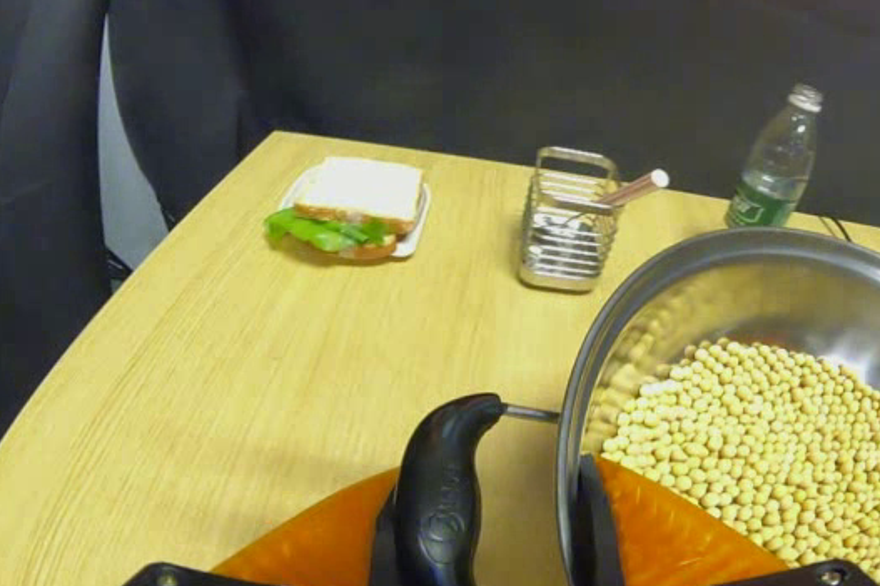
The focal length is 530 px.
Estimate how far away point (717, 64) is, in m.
0.666
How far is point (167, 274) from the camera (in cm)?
39.8
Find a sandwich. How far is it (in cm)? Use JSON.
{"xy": [358, 196], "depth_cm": 47.3}
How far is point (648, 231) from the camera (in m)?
0.578
